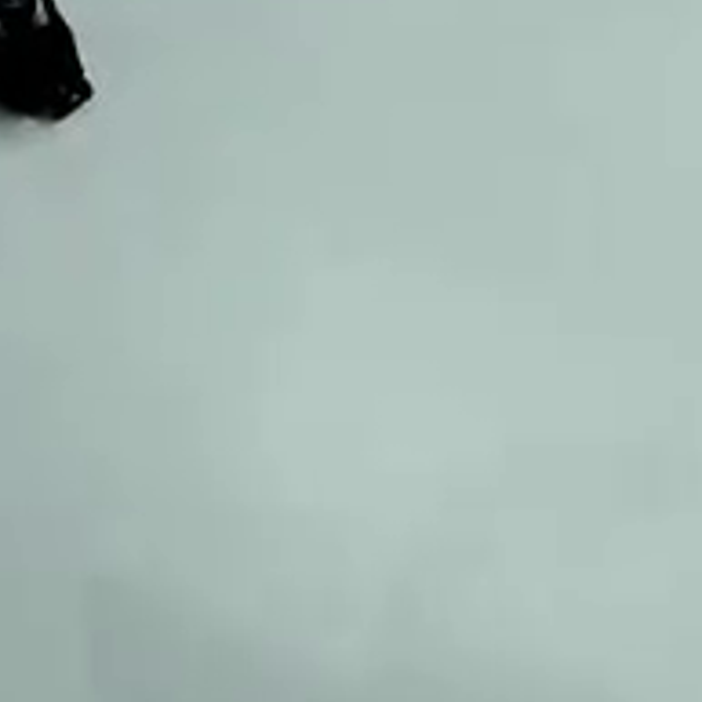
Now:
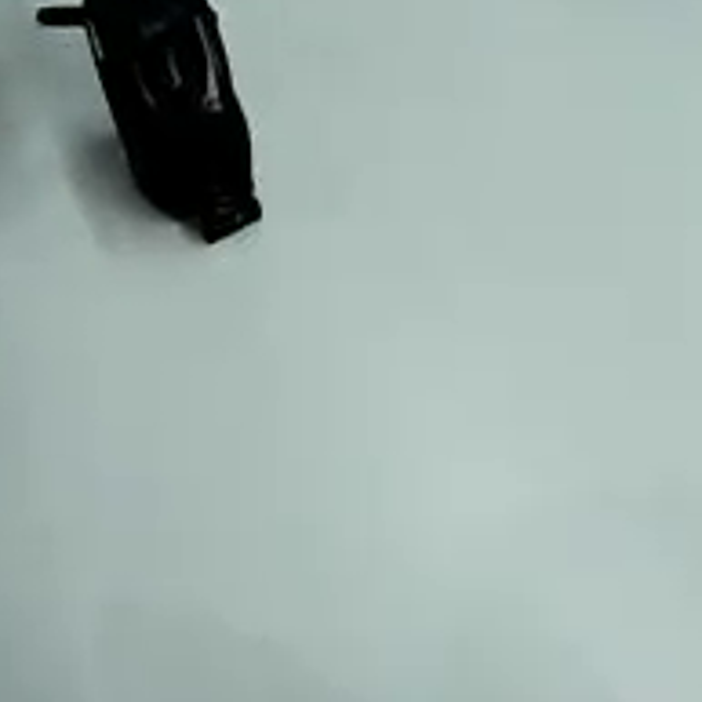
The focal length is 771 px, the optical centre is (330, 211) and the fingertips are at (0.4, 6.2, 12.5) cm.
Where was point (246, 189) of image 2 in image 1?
[78, 76]
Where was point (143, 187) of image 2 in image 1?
out of view
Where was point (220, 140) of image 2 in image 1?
[53, 46]
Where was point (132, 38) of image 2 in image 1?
out of view
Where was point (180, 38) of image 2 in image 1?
out of view
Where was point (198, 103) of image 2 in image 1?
[31, 19]
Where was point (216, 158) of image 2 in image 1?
[53, 63]
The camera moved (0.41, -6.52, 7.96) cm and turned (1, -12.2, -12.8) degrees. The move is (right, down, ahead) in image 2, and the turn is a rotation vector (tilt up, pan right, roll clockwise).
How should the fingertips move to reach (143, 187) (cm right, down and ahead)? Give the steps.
Same point in image 1: out of view, so can't triangulate
Depth by eye ≈ 30.6 cm
Right of the camera ≈ -7.6 cm
Down from the camera ≈ -1.0 cm
Offset = (right, down, depth) − fingertips = (-7.6, -1.0, 30.6) − (0.4, 6.2, 12.5) = (-8.0, -7.2, 18.1) cm
Would the fingertips close on that exact spot? no
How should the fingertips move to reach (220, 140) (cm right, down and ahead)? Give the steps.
Same point in image 1: (53, 46)
Lens distortion: too large to triangulate
Depth by eye ≈ 28.6 cm
Right of the camera = (x − centre x) × depth ÷ focal length = (220 − 330) × 28.6 ÷ 771 = -4.1 cm
Down from the camera = (y − centre y) × depth ÷ focal length = (140 − 211) × 28.6 ÷ 771 = -2.6 cm
Offset = (right, down, depth) − fingertips = (-4.1, -2.6, 28.6) − (0.4, 6.2, 12.5) = (-4.5, -8.8, 16.1) cm
Would the fingertips close on that exact spot? no
